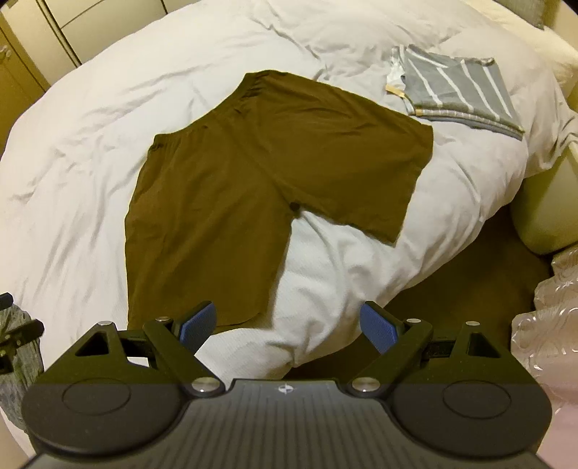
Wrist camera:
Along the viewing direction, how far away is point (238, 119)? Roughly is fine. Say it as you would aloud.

forty-seven centimetres

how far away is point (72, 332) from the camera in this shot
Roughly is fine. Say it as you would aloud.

thirty-three centimetres

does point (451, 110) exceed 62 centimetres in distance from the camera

no

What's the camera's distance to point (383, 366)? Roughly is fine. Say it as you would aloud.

six centimetres

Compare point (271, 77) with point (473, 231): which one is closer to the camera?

point (473, 231)

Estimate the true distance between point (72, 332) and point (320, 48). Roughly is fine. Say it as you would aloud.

eighty-three centimetres

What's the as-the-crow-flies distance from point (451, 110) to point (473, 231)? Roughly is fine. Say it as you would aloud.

twenty-five centimetres

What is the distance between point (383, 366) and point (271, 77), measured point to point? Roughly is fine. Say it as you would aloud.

sixty centimetres

